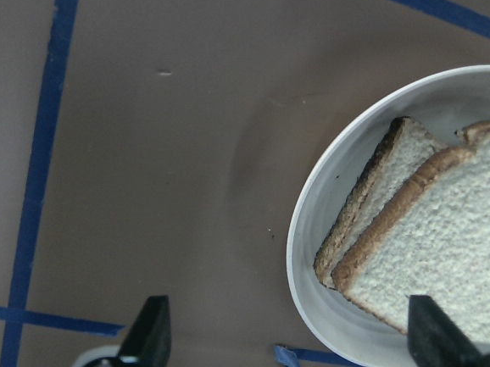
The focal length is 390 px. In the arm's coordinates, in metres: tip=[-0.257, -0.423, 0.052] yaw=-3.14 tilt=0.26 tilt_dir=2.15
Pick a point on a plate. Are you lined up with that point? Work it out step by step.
Plate: at (453, 99)
Going straight down, the gripper lands at: (256, 218)
Error right in the image ~ 0.110 m
Error up in the image ~ 0.068 m
Image right, in the arm's axes = (cos(yaw), sin(yaw)) = (cos(-3.14), sin(-3.14)) = (-1.000, -0.002)
Image up, in the arm's axes = (-sin(yaw), cos(yaw)) = (0.002, -1.000)
Move = error right * image right + error up * image up = 0.110 * (-1.000, -0.002) + 0.068 * (0.002, -1.000) = (-0.110, -0.068) m
New position = tip + move = (-0.257, -0.423) + (-0.110, -0.068) = (-0.367, -0.491) m
Distance to move = sqrt((-0.110)**2 + (-0.068)**2) = 0.129 m
Lined up (within 0.02 m)? 0.129 >= 0.02, so no
